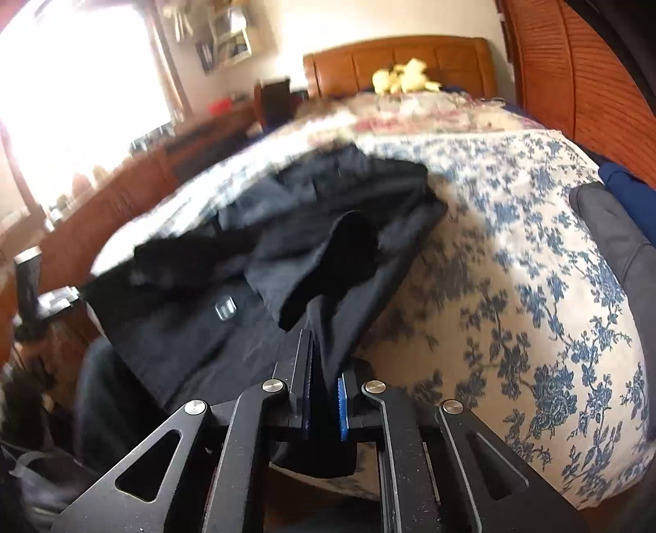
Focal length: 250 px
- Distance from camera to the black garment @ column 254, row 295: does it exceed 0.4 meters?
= no
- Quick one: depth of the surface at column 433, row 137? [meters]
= 0.647
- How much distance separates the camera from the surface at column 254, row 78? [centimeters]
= 179.2
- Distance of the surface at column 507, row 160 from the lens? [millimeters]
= 437
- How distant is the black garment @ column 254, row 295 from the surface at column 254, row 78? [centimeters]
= 242.5
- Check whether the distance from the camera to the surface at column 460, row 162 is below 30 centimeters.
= no
